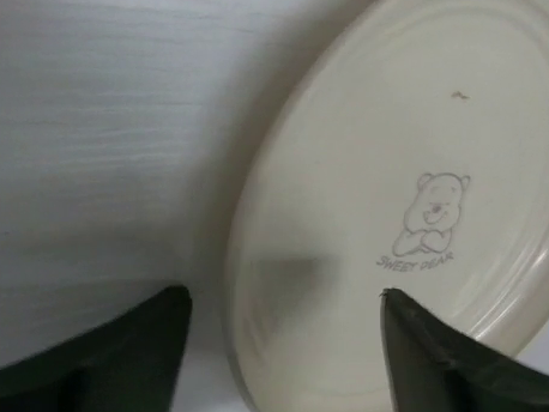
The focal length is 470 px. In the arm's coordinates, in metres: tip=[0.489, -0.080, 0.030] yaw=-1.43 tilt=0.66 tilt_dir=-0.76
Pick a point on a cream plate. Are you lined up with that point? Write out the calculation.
Cream plate: pixel (445, 163)
Going straight down, the gripper lands at: (261, 277)
Error right in the picture ≈ 0.079 m
Error up in the picture ≈ 0.026 m
Picture right, in the arm's axes = (cos(yaw), sin(yaw)) = (cos(-1.43), sin(-1.43)) = (0.140, -0.990)
Picture up, in the arm's axes = (-sin(yaw), cos(yaw)) = (0.990, 0.140)
Move = error right × picture right + error up × picture up = 0.079 × (0.140, -0.990) + 0.026 × (0.990, 0.140) = (0.037, -0.075) m
Goal = tip + move = (0.489, -0.080) + (0.037, -0.075) = (0.526, -0.155) m
Length of the move = √(0.037² + (-0.075)²) = 0.084 m
Lined up (within 0.02 m)? 0.084 ≥ 0.02, so no
